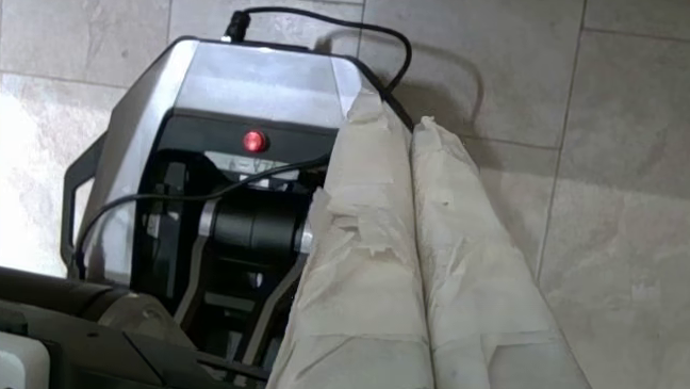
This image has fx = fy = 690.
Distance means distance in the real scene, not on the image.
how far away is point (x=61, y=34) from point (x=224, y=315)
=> about 63.0 centimetres
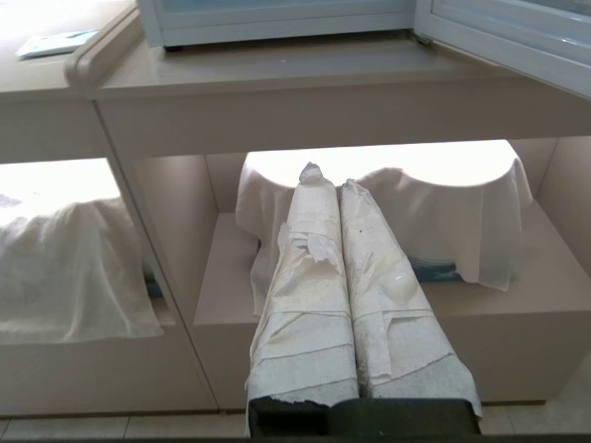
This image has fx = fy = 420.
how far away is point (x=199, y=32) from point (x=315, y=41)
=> about 15.4 centimetres
